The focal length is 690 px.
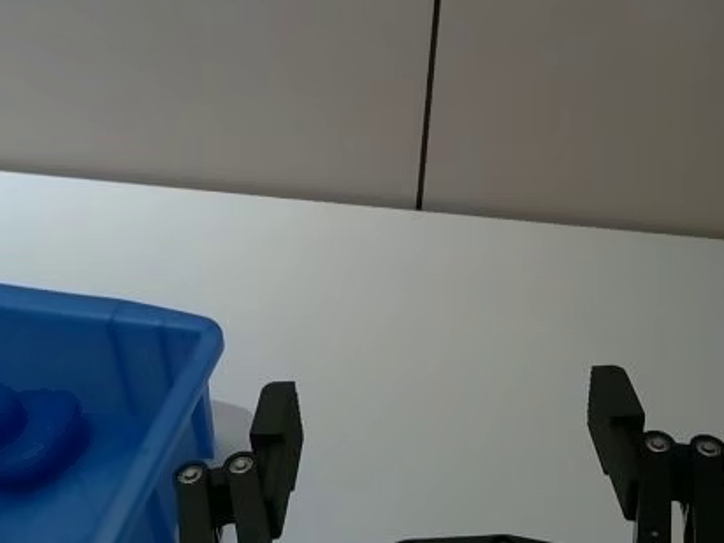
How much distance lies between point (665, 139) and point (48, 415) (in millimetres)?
408

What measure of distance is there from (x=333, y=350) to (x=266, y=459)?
0.25 metres

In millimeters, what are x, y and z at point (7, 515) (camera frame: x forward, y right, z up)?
(325, -155, -107)

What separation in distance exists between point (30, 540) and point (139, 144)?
30.2cm

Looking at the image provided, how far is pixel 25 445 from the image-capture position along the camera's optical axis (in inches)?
12.86

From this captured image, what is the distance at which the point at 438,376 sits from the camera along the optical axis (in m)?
0.40

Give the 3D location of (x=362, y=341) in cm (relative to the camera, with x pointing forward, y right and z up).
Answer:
(41.7, 0.1, -4.1)

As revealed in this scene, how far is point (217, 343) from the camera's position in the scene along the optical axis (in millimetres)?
312

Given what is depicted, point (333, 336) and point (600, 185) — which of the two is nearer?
point (333, 336)

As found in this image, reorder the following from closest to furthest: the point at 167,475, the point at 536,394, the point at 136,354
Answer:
the point at 167,475 → the point at 136,354 → the point at 536,394

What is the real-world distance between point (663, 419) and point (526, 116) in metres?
0.22

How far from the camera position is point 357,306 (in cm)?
44.0

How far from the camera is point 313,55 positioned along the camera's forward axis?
464 millimetres

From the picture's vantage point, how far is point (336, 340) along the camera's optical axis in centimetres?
41.8

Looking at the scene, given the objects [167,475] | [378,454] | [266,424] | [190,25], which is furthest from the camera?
[190,25]

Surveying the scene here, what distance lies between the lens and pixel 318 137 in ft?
1.66

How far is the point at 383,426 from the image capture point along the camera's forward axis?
371 mm

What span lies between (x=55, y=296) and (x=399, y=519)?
0.19 metres

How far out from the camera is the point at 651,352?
0.41m

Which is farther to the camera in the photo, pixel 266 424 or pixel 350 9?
pixel 350 9

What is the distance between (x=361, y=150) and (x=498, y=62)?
4.70 inches

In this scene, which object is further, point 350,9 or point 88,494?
point 350,9

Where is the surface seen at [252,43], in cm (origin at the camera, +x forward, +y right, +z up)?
(46.6, -7.4, 15.5)
